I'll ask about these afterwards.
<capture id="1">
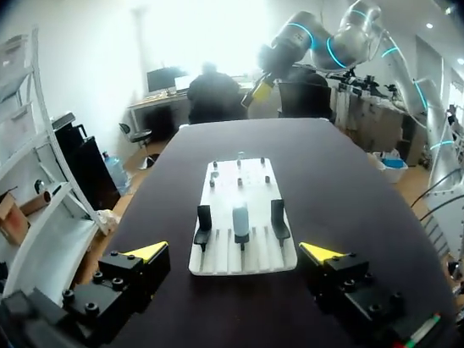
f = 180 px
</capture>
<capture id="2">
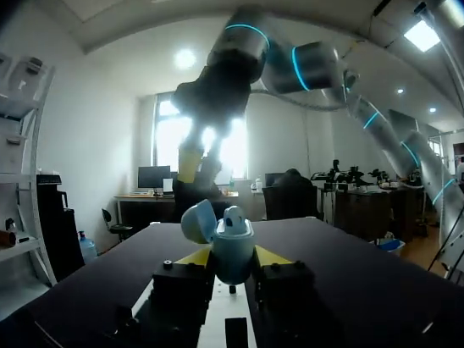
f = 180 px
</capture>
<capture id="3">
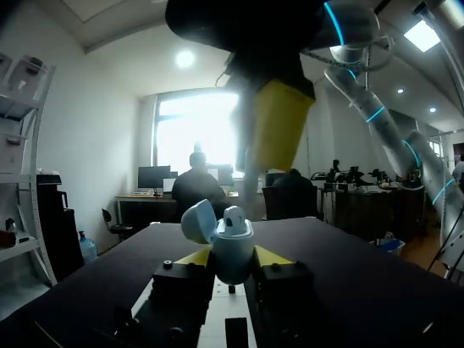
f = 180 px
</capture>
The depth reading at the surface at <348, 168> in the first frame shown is 40.1 centimeters.
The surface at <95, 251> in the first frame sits 103.7 centimeters from the camera.
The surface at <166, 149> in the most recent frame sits 285.5 centimeters from the camera.
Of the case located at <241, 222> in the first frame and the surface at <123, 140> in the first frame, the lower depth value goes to the case located at <241, 222> in the first frame.
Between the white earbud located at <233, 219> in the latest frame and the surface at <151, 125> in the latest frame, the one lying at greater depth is the surface at <151, 125> in the latest frame.
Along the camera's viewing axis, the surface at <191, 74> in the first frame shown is 224.2 centimeters out.
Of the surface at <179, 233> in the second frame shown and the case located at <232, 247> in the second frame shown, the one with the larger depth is the surface at <179, 233> in the second frame shown.
